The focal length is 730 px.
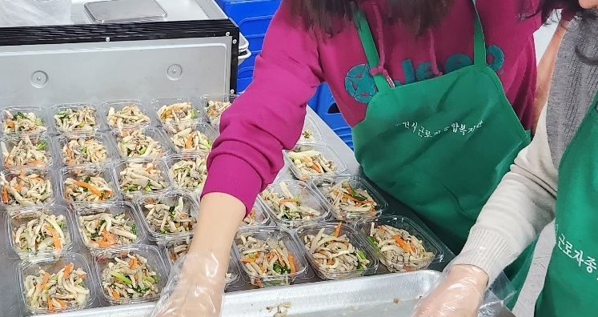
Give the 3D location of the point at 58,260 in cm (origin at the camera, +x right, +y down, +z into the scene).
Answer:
(-58, 24, 171)

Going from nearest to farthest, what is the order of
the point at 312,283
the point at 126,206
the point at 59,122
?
the point at 312,283 < the point at 126,206 < the point at 59,122

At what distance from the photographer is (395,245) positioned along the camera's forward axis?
186 cm

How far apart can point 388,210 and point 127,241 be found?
724 millimetres

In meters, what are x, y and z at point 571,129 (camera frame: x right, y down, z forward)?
(0.56, -0.06, 1.54)

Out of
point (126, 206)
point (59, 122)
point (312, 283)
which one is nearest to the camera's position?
point (312, 283)

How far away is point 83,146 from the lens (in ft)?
7.30

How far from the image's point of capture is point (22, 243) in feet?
5.73

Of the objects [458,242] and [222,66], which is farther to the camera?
[222,66]

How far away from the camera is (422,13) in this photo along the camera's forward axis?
1.74 meters

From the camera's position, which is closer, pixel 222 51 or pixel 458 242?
pixel 458 242

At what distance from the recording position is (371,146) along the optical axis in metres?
2.10

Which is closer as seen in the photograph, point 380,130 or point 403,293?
point 403,293

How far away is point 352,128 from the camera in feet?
6.95

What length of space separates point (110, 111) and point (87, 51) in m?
0.22

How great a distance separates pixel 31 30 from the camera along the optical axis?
7.73 feet

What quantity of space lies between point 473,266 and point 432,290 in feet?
0.34

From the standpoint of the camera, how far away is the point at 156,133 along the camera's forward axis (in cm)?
238

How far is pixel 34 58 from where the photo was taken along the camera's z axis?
7.79 feet

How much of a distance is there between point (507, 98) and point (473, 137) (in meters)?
0.17

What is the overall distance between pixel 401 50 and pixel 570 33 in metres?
0.45

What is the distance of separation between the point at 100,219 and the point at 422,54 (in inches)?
36.9

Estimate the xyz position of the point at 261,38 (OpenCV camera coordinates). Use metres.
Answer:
(-0.17, -0.54, 3.29)
